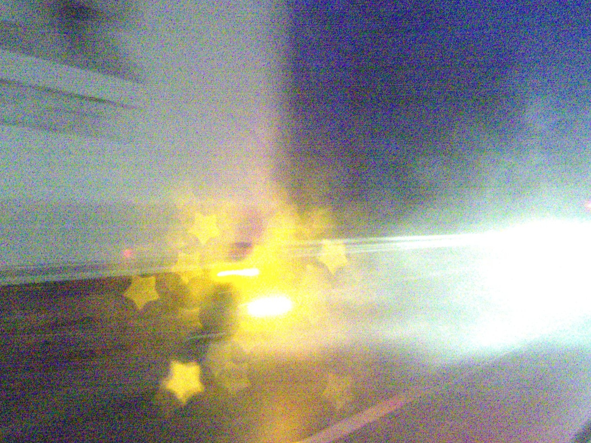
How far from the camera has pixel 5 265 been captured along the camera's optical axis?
2478mm

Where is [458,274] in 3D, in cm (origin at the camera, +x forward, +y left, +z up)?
(1105, -439, -138)

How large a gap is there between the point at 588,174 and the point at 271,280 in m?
85.2

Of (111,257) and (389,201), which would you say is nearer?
(111,257)

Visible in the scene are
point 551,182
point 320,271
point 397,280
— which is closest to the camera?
point 397,280

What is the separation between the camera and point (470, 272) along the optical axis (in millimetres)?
11697

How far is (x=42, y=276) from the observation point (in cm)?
259

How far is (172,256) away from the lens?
327 centimetres

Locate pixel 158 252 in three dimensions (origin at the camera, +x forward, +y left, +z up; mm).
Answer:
(3191, 1105, -238)

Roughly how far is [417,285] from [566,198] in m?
82.4

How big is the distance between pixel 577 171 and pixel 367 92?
3550 inches

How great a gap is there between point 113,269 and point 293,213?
16112mm

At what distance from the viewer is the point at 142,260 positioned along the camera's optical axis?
3.09m

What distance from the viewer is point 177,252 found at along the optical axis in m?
3.31

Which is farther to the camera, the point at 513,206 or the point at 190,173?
the point at 513,206

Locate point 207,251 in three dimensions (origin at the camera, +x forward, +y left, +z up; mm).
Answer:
(3542, 783, -256)

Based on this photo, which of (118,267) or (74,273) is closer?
(74,273)

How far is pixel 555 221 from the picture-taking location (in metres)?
65.1

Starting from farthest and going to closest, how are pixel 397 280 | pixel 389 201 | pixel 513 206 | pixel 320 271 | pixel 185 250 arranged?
pixel 513 206 > pixel 389 201 > pixel 320 271 > pixel 397 280 > pixel 185 250

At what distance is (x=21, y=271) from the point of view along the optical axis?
8.30ft

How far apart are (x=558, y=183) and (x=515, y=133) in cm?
1740

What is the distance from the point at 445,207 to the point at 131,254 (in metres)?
57.2

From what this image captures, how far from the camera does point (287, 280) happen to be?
9.68 meters
